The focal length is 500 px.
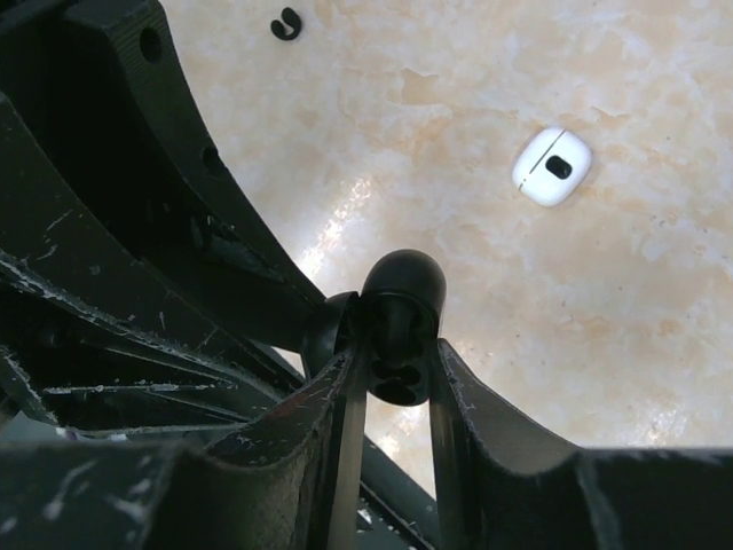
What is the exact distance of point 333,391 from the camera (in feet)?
0.327

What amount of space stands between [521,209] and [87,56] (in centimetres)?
30.9

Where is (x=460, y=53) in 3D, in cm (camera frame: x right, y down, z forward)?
(7.5, -17.6, 38.8)

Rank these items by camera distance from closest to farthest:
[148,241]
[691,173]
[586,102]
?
[148,241], [691,173], [586,102]

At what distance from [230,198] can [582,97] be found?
0.311 m

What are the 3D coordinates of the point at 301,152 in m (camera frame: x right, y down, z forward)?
(-0.054, -0.104, 0.428)

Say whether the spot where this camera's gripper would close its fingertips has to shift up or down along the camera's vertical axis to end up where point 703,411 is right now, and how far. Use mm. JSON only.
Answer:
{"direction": "down", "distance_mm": 72}

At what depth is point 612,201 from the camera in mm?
345

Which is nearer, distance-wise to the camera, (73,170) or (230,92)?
(73,170)

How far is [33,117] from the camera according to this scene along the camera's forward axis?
111mm

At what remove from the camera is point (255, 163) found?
443 mm

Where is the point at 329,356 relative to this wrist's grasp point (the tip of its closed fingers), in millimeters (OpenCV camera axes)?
(-19, 0, -16)

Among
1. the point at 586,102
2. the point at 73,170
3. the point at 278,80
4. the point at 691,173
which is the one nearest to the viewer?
the point at 73,170

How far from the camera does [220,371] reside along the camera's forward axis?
0.443 ft

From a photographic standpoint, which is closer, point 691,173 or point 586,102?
point 691,173

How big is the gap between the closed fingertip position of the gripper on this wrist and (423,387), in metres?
0.016

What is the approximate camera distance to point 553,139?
0.339 meters

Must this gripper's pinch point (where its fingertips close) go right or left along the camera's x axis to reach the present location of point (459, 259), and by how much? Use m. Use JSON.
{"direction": "right", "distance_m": 0.063}

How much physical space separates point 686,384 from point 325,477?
333mm

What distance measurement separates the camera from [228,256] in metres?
0.148

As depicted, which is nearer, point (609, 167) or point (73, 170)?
point (73, 170)

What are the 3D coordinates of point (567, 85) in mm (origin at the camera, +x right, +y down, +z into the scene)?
(151, -143, 360)

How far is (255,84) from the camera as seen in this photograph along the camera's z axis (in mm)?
447

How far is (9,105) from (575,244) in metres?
0.338

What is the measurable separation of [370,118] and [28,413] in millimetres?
329

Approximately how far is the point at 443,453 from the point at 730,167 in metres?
0.336

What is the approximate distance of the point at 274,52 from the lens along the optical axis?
1.453 ft
